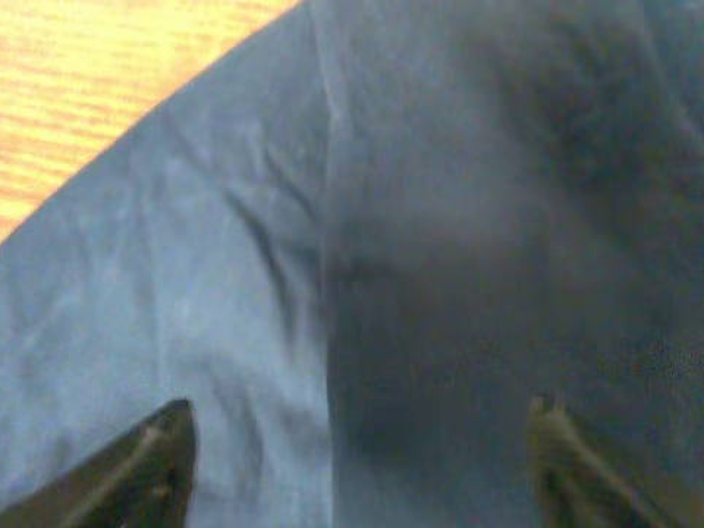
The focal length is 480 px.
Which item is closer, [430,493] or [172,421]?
[172,421]

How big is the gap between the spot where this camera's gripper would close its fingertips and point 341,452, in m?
0.09

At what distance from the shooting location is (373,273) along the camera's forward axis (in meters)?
0.18

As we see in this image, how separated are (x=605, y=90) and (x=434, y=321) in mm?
119

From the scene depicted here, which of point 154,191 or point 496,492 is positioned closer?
point 496,492

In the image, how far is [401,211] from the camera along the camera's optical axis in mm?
188

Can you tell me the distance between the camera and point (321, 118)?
197 mm

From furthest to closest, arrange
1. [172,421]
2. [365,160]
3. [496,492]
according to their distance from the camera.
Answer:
[365,160] → [496,492] → [172,421]

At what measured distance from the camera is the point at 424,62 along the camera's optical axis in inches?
7.88

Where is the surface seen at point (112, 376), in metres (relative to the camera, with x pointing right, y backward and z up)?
(-0.094, -0.186, -0.044)

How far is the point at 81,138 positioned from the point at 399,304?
0.15 meters

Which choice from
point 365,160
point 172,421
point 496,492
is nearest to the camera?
point 172,421

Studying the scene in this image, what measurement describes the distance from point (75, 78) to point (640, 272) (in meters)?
0.25

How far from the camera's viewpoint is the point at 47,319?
190mm

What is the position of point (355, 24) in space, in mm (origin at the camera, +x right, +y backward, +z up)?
(2, -205, 104)

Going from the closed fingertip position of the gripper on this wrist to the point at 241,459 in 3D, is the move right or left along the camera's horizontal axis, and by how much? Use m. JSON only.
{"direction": "left", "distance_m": 0.041}

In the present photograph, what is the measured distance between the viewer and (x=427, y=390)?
0.577ft

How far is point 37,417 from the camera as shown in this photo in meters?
0.18

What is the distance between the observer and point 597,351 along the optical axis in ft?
0.57

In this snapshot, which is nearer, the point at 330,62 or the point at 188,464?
the point at 188,464

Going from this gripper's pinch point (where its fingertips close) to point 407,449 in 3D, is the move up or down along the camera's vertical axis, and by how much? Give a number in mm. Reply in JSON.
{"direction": "down", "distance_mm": 33}

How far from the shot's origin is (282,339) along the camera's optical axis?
0.593ft

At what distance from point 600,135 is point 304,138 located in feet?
0.39

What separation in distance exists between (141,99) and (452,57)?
13.4 centimetres

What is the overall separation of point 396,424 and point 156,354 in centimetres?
9.7

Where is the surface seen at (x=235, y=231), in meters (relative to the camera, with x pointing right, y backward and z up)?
(-0.046, -0.190, 0.013)

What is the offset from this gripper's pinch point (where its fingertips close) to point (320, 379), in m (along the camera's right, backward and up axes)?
(-0.013, -0.083, -0.008)
